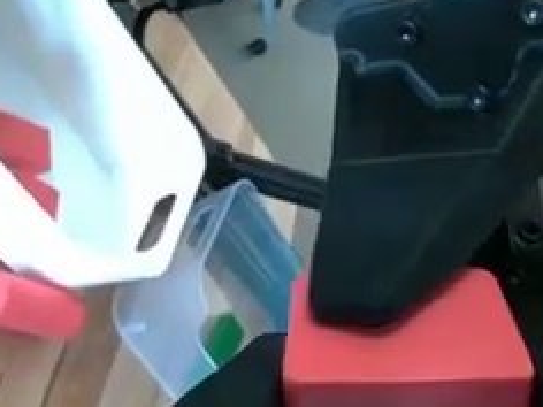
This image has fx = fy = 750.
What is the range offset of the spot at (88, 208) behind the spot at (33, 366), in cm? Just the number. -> 8
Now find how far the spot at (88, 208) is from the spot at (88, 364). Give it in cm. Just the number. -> 11
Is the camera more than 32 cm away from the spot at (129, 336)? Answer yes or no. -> yes
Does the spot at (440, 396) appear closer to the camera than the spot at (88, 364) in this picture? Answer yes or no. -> yes
